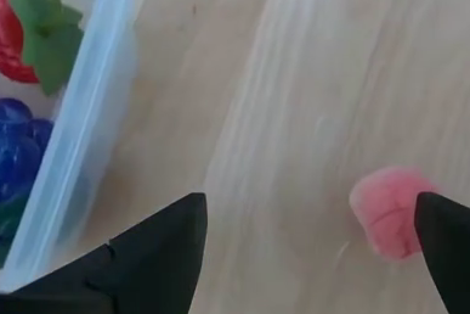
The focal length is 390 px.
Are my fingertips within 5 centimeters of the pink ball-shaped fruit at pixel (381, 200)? Yep
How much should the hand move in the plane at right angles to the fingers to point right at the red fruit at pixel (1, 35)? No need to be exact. Left by 10 centimeters; up by 5 centimeters
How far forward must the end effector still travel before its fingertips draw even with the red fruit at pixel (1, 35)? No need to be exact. 3 centimeters
